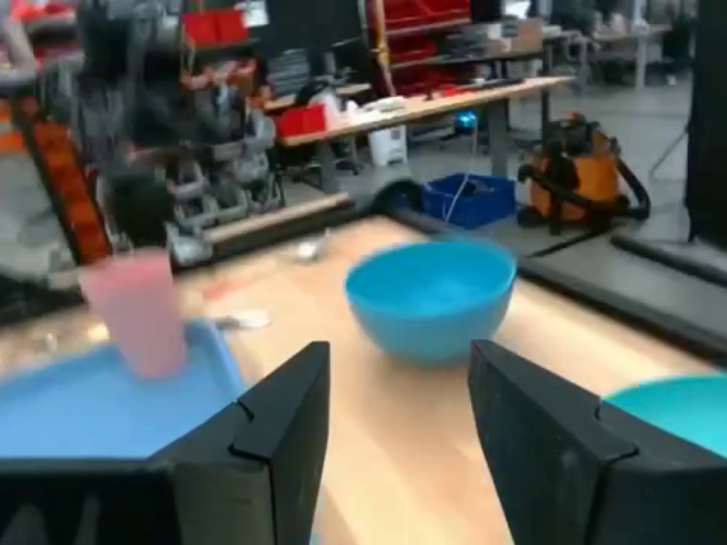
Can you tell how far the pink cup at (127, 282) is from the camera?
46.2 cm
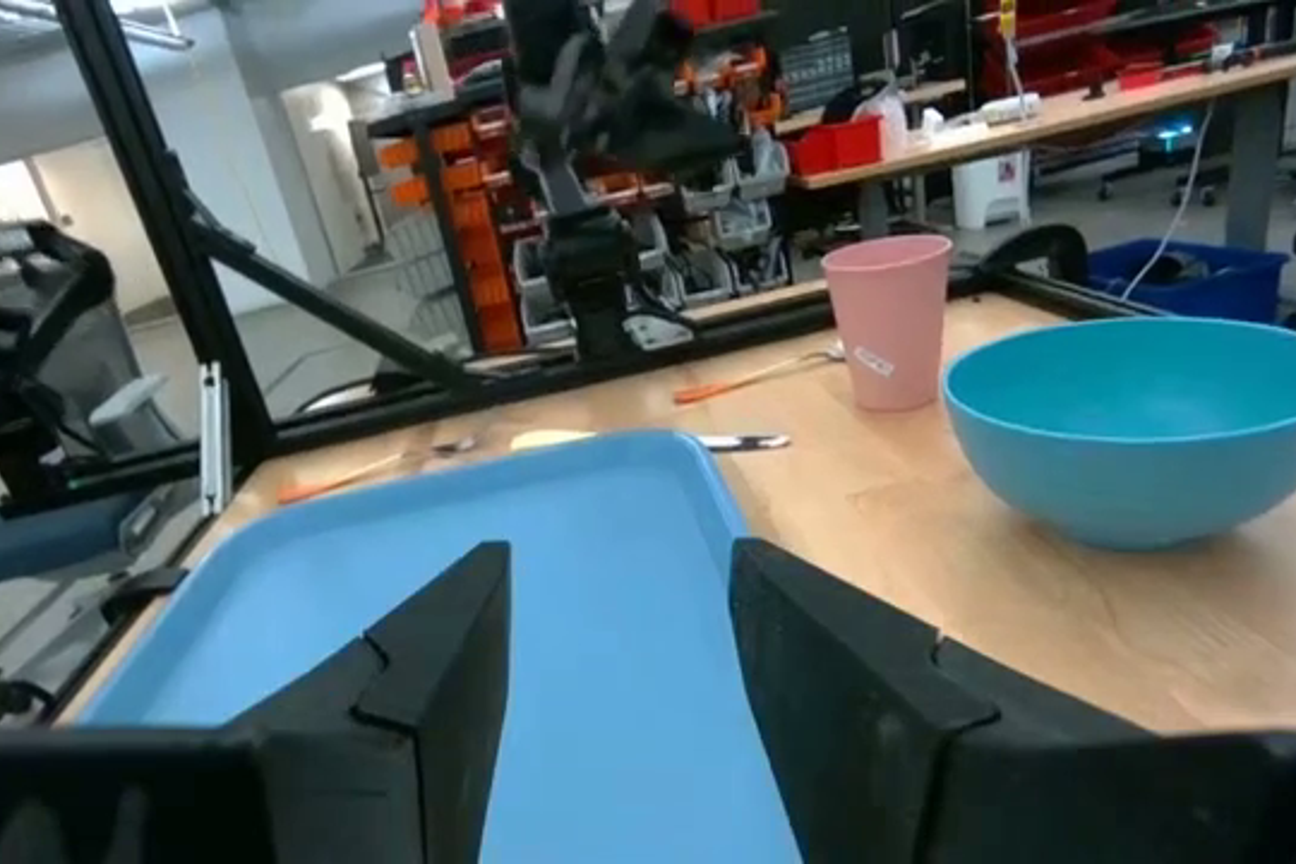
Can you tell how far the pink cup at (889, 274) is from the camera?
49.2 cm
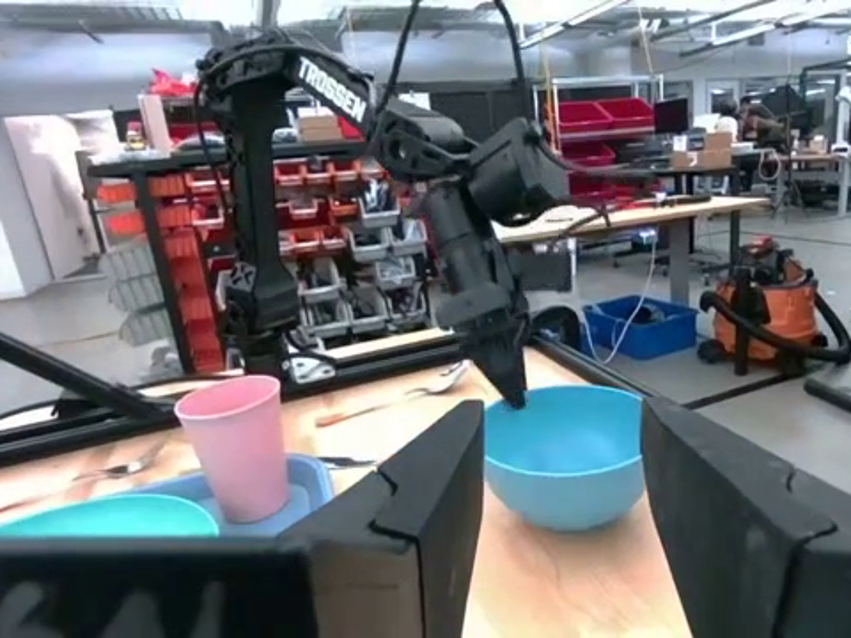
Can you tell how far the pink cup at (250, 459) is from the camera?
45.1 cm
